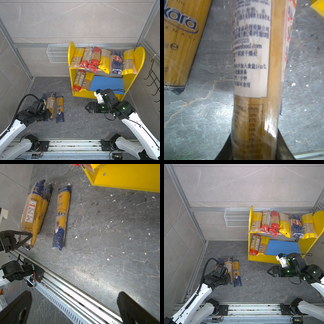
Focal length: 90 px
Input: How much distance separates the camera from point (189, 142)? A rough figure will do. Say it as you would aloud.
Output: Two hundred six millimetres.
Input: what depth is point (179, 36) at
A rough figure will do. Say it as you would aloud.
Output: One hundred fifty-seven millimetres.
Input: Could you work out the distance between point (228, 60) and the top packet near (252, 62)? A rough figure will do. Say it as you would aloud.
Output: One hundred fifty-six millimetres.
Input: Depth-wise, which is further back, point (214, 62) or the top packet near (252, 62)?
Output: Point (214, 62).
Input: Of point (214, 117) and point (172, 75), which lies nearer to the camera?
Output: Point (172, 75).
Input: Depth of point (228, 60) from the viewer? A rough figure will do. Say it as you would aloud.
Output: Two hundred two millimetres.
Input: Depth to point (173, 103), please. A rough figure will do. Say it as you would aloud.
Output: One hundred ninety-three millimetres.
